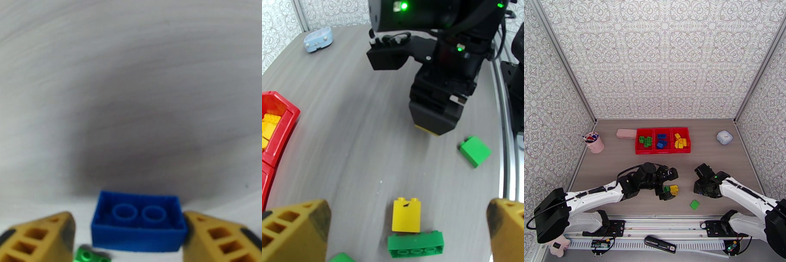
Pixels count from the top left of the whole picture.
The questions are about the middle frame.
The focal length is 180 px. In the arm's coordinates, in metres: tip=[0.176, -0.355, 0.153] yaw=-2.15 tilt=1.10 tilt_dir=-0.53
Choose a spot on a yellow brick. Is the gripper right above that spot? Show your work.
Yellow brick: pixel (406, 214)
Spot straight below the gripper: (414, 225)
Error right in the picture ~ -0.009 m
Error up in the picture ~ 0.013 m
Picture right, in the arm's axes = (cos(yaw), sin(yaw)) = (cos(-2.15), sin(-2.15)) = (-0.547, -0.837)
Picture up, in the arm's axes = (-sin(yaw), cos(yaw)) = (0.837, -0.547)
Move = error right * picture right + error up * picture up = -0.009 * (-0.547, -0.837) + 0.013 * (0.837, -0.547) = (0.016, 0.000) m
New position = tip + move = (0.176, -0.355) + (0.016, 0.000) = (0.192, -0.355) m
Distance to move = sqrt(0.016**2 + 0.000**2) = 0.016 m
Lined up (within 0.02 m)? 0.016 < 0.02, so yes
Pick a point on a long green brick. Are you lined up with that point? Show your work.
Long green brick: pixel (415, 245)
Spot straight below the gripper: (414, 225)
Error right in the picture ~ 0.001 m
Error up in the picture ~ -0.024 m
Picture right, in the arm's axes = (cos(yaw), sin(yaw)) = (cos(-2.15), sin(-2.15)) = (-0.547, -0.837)
Picture up, in the arm's axes = (-sin(yaw), cos(yaw)) = (0.837, -0.547)
Move = error right * picture right + error up * picture up = 0.001 * (-0.547, -0.837) + (-0.024) * (0.837, -0.547) = (-0.021, 0.012) m
New position = tip + move = (0.176, -0.355) + (-0.021, 0.012) = (0.155, -0.343) m
Distance to move = sqrt((-0.021)**2 + 0.012**2) = 0.024 m
Lined up (within 0.02 m)? 0.024 >= 0.02, so no
